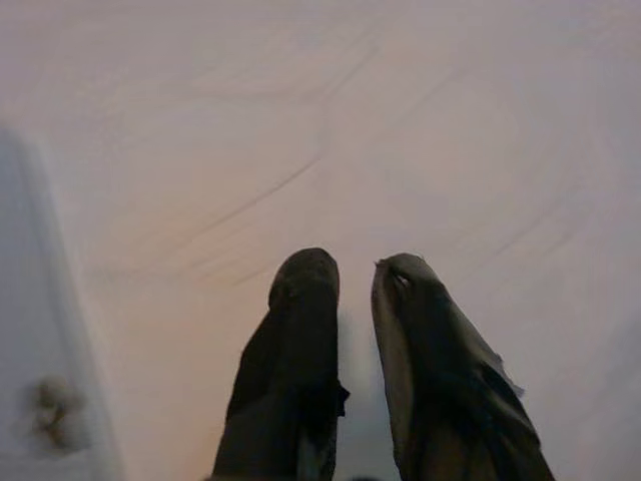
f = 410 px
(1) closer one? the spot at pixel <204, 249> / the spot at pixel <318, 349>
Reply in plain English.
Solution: Closer: the spot at pixel <318, 349>
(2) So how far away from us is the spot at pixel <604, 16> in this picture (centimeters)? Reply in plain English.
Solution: About 23.8 cm from the camera.
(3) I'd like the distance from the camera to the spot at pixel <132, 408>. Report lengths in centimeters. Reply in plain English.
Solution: Close to 16.1 cm.
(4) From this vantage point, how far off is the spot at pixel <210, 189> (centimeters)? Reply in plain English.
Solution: Somewhere near 21.3 cm.
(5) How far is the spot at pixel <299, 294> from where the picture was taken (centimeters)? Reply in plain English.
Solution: Close to 7.8 cm.
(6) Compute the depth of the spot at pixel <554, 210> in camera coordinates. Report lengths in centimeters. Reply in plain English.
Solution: Close to 18.3 cm.
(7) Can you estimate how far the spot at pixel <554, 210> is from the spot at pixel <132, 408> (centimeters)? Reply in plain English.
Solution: My estimate is 19.8 cm.
